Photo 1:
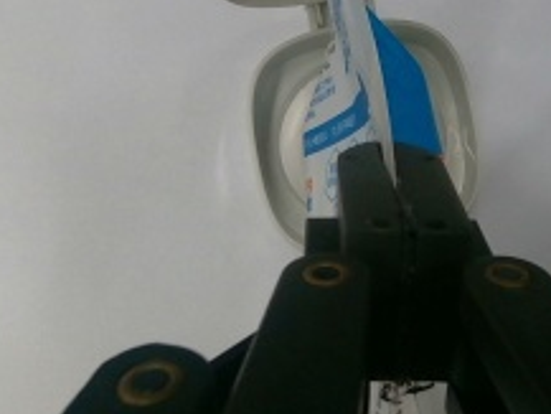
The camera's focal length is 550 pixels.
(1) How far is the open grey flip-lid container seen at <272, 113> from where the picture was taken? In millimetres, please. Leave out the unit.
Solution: 190
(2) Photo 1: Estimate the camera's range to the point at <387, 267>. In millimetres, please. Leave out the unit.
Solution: 89
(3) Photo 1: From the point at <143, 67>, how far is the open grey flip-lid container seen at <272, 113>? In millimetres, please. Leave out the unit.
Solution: 124
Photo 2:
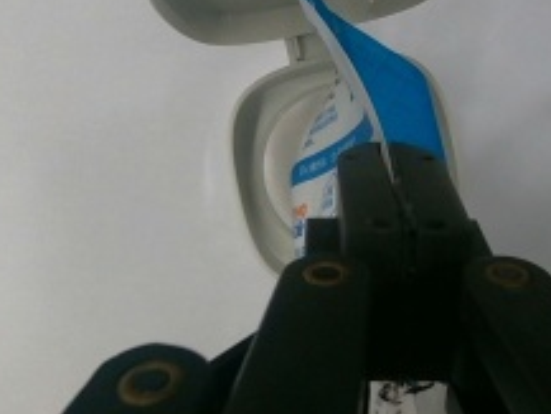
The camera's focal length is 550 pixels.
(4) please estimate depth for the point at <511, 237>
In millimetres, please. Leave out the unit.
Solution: 276
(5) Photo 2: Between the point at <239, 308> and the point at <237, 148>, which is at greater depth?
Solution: point at <239, 308>
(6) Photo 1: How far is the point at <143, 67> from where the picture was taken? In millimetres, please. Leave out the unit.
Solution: 288
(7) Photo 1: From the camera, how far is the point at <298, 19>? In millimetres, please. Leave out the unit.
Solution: 279
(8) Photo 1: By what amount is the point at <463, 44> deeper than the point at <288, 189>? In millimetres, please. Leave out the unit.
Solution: 82
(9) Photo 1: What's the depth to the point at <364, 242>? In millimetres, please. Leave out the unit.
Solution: 89
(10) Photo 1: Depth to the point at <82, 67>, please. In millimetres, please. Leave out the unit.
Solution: 291
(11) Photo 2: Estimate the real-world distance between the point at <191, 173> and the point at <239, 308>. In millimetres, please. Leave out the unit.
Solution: 74
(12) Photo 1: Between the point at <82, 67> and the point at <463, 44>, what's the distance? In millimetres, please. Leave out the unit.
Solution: 194
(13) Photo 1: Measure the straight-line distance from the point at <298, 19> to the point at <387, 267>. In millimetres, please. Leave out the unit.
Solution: 217
